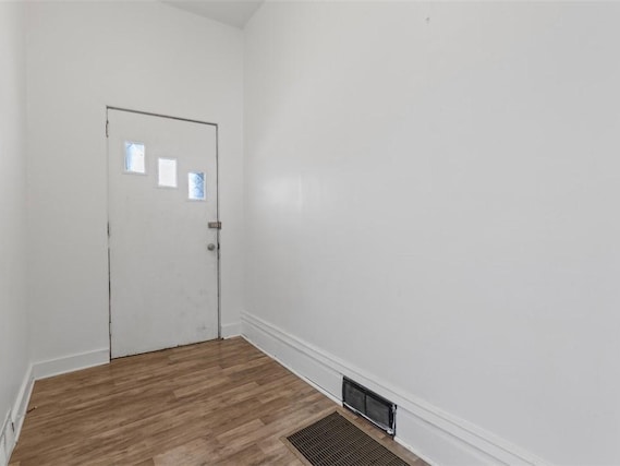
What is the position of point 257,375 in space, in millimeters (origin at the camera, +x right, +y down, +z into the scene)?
(-410, 1129, 2514)

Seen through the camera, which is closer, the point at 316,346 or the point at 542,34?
the point at 542,34

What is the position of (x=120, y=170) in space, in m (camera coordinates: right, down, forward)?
(-1.67, -0.55, 2.85)

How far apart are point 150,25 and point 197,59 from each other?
45 cm

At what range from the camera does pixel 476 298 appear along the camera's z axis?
1389mm

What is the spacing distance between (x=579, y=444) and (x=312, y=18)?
2.83 meters

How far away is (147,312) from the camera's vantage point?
297 cm

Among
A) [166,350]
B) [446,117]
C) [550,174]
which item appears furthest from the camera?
[166,350]

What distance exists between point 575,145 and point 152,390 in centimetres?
280

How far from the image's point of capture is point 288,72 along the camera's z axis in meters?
2.67

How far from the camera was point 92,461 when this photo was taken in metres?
1.62

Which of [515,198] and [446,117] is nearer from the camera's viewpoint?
[515,198]

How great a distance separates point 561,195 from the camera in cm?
113

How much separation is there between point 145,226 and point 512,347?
293cm

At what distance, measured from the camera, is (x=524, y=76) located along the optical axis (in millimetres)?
1217

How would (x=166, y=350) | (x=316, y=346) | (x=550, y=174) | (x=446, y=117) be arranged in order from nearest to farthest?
(x=550, y=174)
(x=446, y=117)
(x=316, y=346)
(x=166, y=350)

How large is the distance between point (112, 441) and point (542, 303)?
87.8 inches

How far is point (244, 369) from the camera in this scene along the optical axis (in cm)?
263

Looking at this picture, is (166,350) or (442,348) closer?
(442,348)

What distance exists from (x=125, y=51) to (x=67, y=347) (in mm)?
2567

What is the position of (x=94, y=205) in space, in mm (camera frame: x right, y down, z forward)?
(-1822, -230, 2730)

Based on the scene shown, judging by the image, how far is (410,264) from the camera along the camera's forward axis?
167 cm

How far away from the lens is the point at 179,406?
6.88 ft
